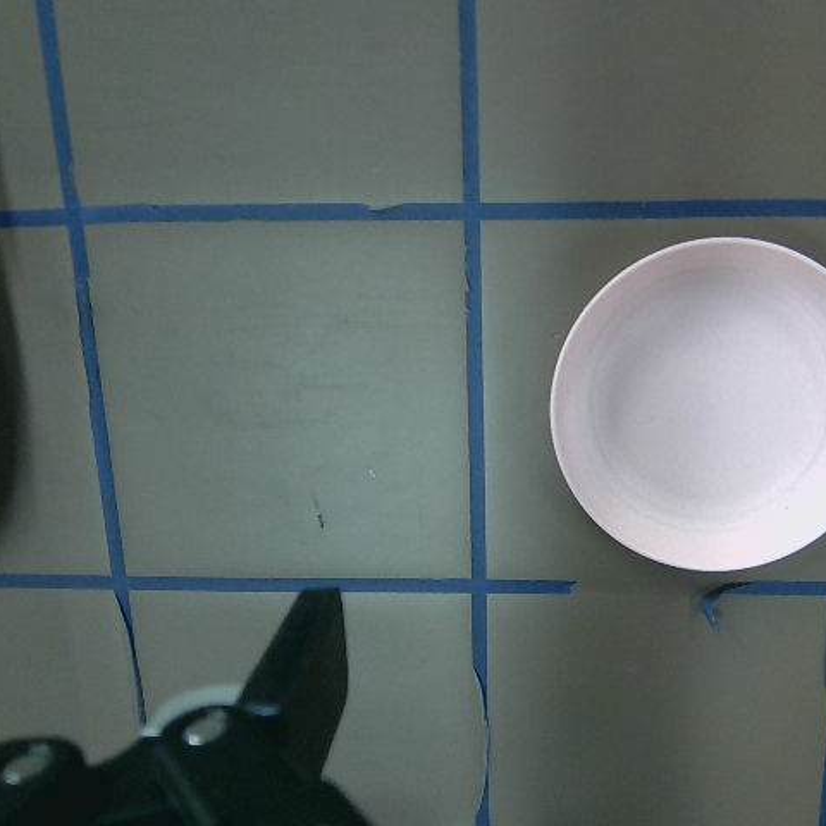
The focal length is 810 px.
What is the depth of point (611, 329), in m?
0.469
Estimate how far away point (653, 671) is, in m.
0.531
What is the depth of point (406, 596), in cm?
52.5
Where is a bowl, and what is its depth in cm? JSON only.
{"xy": [721, 386], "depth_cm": 48.2}
